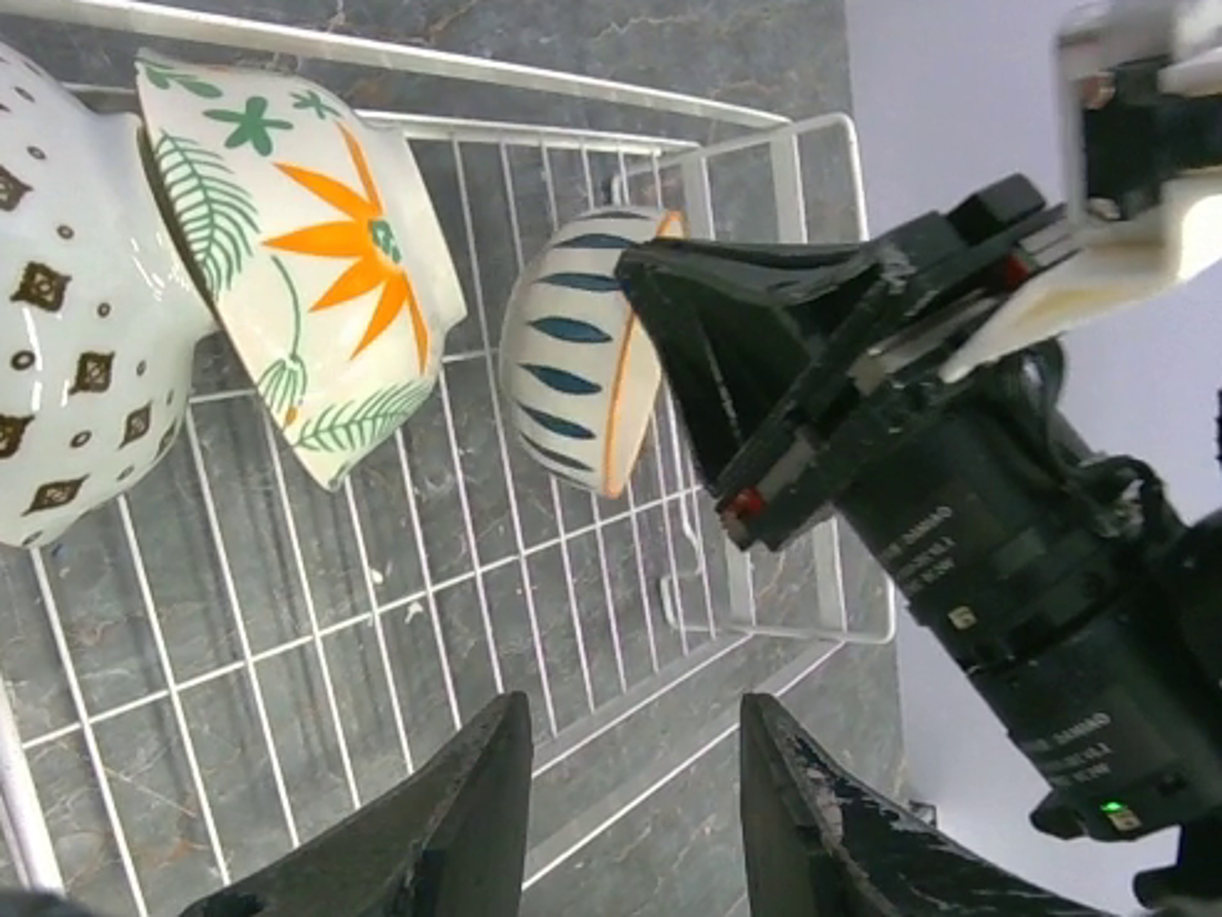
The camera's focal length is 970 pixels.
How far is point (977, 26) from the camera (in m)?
0.722
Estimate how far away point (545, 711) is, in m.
0.492
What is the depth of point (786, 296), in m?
0.233
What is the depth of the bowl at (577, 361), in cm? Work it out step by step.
Physical span: about 9.7 cm
Edge pixels: (564, 479), (604, 209)
Span in the image = sqrt((604 - 564)^2 + (479 - 209)^2) = 273 px
Depth = focal length * physical span / span in the image = 970 * 9.7 / 273 = 34.5 cm
